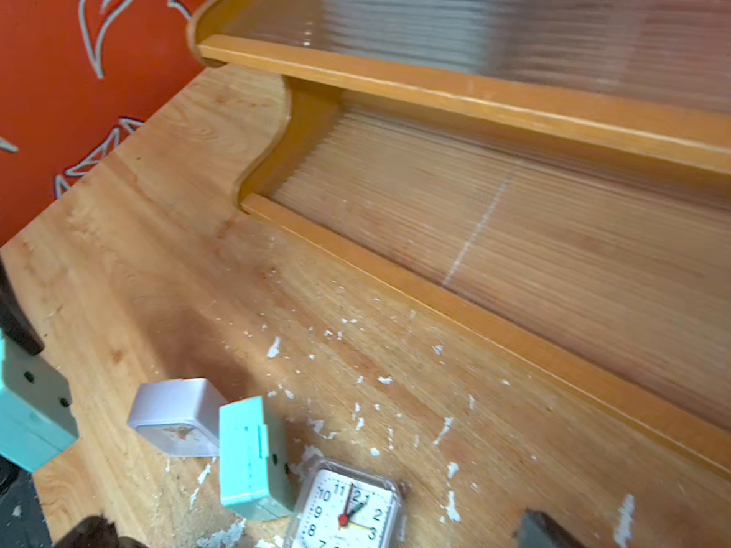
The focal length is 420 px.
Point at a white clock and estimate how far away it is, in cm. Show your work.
Position in the image: (341, 540)
Edge pixels: (295, 509), (397, 542)
Size in the image = √((397 - 295)² + (542 - 509)²) = 107 px
Actual size ≈ 6.5 cm
Distance = focal length · actual size / size in the image = 420 · 6.5 / 107 = 25.5 cm
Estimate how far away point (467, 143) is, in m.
0.412
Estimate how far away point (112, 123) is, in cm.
70.2
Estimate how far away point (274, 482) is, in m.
0.262
